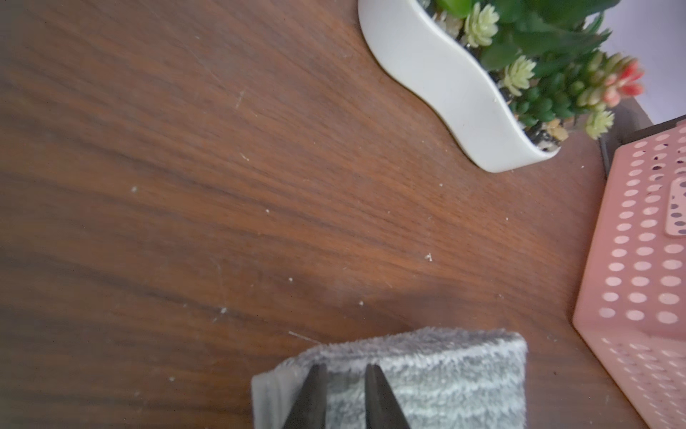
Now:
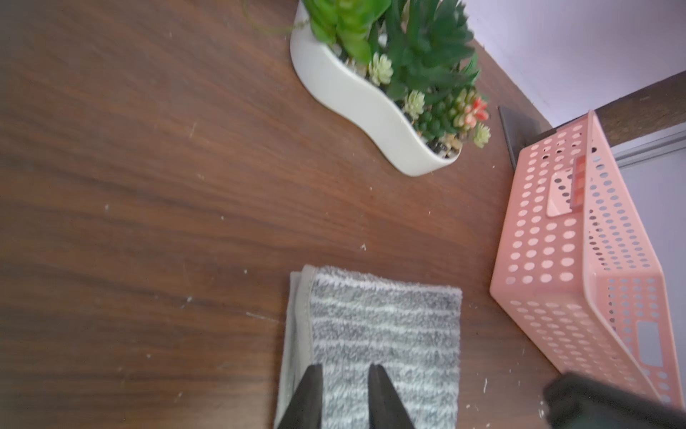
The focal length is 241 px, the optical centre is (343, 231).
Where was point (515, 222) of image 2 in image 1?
[611, 237]
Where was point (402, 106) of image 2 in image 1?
[498, 80]
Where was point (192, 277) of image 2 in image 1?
[229, 283]
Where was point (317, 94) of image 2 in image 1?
[386, 63]
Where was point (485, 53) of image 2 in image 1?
hidden
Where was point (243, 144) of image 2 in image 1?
[296, 121]
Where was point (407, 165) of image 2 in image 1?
[488, 158]
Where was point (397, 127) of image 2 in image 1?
[487, 107]
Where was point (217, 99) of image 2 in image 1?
[268, 64]
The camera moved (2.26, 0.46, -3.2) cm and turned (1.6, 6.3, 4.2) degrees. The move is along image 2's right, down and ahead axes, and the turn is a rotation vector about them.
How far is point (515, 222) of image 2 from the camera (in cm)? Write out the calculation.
In image 1: (611, 237)
Lens distortion: small
Corrected for the turn = (611, 237) rotated by (-1.6, -6.3, -4.2) degrees = (558, 226)
Parallax in x = 558 - 515 = 43 px
Pixels from centre = 558 - 343 = 215 px
Depth = (focal length × move right - pixels from centre × move ahead) / parallax = (241 × 2.26 - 215 × (-3.2)) / 43 = (544.66 - (-688)) / 43 = 1232.66 / 43 = 28.7 cm
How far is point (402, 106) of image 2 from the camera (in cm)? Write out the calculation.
In image 1: (498, 80)
Lens distortion: small, but non-square pixels can throw off triangulation
Depth by eye ≈ 17.7 cm
